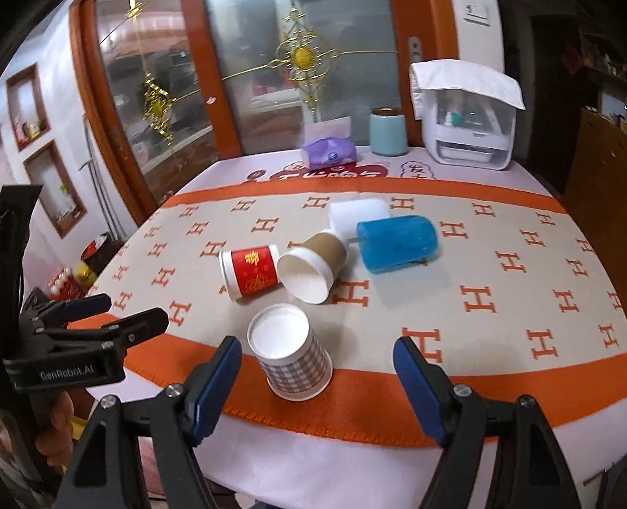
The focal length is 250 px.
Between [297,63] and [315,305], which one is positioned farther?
[297,63]

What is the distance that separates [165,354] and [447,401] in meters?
0.344

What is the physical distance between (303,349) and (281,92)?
2.737 feet

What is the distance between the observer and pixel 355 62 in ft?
1.998

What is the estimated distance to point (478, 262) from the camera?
318mm

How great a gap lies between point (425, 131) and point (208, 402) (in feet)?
2.502

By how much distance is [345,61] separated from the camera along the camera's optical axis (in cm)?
61.2

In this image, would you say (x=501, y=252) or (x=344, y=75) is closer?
(x=501, y=252)

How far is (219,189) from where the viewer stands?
66.1 cm

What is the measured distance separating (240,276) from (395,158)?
55.5 cm

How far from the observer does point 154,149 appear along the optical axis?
4.279 ft

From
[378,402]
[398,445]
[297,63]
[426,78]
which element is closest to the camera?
[398,445]

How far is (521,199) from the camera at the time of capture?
428 millimetres

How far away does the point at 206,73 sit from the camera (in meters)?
0.663

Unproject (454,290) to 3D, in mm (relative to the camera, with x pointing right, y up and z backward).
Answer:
(187, -44, -292)

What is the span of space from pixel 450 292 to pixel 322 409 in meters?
0.215

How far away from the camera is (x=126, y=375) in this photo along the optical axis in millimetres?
260

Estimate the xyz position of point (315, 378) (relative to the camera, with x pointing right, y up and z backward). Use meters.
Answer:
(0.002, -0.115, -0.212)

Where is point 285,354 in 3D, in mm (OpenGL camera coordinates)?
(-21, -75, -179)

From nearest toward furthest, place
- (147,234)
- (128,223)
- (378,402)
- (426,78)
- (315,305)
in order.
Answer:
(378,402), (315,305), (426,78), (147,234), (128,223)

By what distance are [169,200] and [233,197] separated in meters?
0.291

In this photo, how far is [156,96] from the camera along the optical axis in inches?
30.33

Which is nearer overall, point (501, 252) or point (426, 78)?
point (501, 252)
